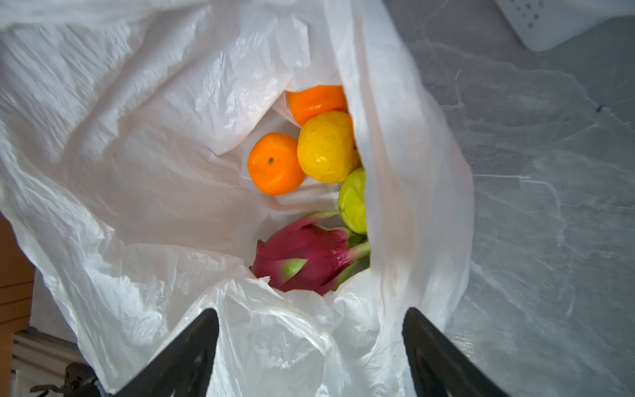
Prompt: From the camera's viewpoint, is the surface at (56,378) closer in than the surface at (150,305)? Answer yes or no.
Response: No.

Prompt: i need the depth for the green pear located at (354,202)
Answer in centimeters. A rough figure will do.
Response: 23 centimeters.

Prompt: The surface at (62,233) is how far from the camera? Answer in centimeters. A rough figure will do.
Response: 16 centimeters.

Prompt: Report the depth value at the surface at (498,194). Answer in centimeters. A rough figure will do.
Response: 24 centimeters.

